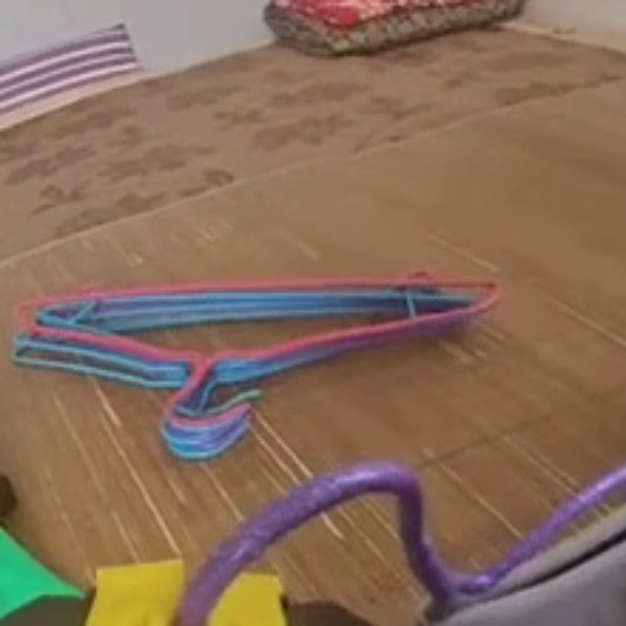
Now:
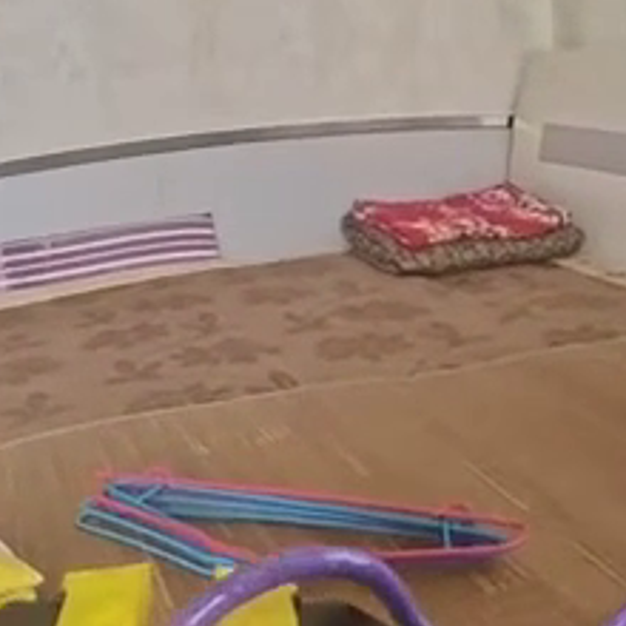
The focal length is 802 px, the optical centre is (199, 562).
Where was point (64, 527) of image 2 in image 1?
out of view
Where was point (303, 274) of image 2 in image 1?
[229, 72]
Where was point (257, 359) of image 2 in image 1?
[189, 161]
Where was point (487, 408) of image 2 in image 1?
[441, 173]
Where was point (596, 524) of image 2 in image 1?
[573, 278]
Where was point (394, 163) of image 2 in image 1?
out of view
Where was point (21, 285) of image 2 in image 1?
out of view
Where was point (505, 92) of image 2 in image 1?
out of view
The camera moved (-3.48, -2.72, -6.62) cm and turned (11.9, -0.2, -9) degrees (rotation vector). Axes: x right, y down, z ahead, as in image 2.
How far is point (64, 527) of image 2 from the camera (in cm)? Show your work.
Match in image 1: out of view, so can't triangulate
Depth by eye ≈ 96.0 cm
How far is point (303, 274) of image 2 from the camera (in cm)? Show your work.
Match in image 1: (229, 72)
Lens distortion: too large to triangulate
Depth by eye ≈ 195.7 cm
